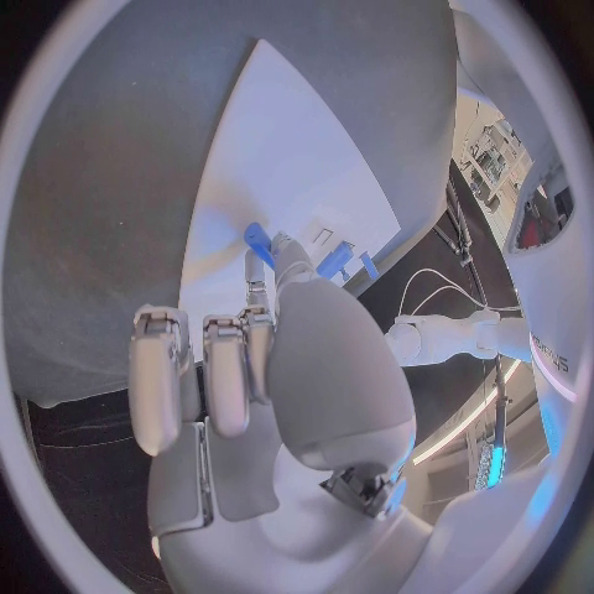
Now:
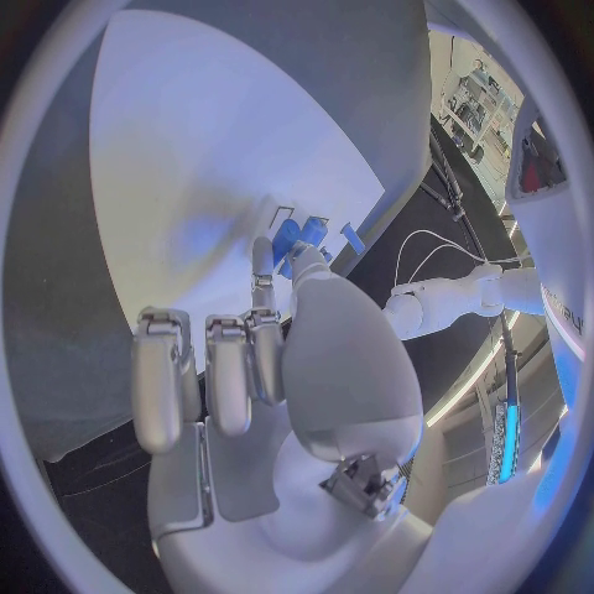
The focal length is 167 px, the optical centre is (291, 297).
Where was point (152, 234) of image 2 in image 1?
[233, 222]
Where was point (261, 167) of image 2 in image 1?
[318, 197]
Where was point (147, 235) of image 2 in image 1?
[230, 222]
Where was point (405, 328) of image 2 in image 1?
[403, 355]
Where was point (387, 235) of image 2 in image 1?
[398, 268]
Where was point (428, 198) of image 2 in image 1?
[439, 241]
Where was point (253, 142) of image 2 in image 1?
[318, 179]
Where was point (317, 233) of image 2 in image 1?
[345, 255]
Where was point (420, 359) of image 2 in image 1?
[414, 393]
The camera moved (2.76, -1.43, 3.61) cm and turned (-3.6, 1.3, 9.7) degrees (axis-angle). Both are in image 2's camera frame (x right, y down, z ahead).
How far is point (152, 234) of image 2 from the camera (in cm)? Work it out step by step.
In image 1: (233, 222)
Lens distortion: too large to triangulate
Depth by eye ~ 7.4 cm
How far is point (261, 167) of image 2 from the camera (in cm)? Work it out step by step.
In image 1: (318, 197)
Lens distortion: too large to triangulate
Depth by eye ~ 9.6 cm
